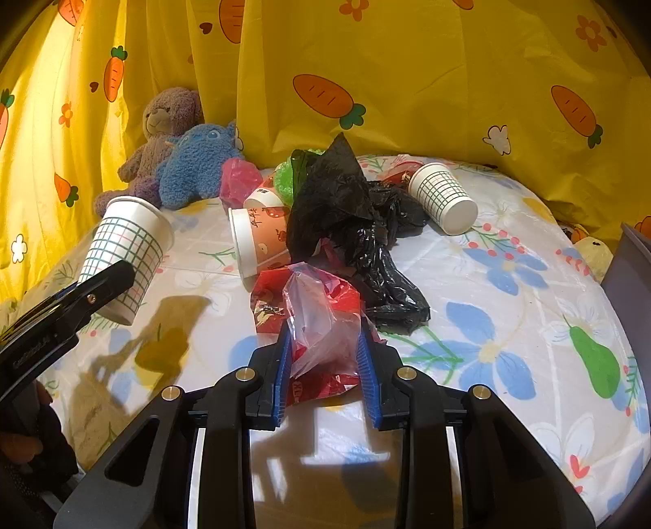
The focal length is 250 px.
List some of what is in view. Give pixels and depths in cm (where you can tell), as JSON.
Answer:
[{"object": "black bag", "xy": [358, 228], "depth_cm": 18.6}, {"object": "orange cup", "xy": [260, 240], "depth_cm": 21.0}, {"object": "bin", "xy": [630, 276]}, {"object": "red bag", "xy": [321, 325], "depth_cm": 10.5}]

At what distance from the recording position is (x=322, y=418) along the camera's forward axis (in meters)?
0.134

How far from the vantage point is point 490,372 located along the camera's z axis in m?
0.137

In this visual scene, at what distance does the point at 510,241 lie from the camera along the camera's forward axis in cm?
24.0

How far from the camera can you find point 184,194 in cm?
42.3

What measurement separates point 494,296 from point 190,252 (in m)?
0.354

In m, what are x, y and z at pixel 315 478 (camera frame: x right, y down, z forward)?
(-0.005, 0.118, 0.103)

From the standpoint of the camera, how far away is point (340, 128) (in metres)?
0.481

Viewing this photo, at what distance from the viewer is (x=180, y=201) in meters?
0.420

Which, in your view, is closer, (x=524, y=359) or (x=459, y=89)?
(x=524, y=359)

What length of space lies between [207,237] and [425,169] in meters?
0.306

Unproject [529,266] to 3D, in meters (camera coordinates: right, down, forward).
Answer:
(0.225, 0.000, 0.207)

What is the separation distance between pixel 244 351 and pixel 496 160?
505mm

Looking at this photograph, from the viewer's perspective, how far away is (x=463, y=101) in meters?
0.295

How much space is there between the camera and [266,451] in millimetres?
118

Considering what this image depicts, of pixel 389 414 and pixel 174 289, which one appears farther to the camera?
pixel 174 289

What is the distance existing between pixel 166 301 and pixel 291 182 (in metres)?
0.186

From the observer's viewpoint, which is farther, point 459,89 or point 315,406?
point 459,89
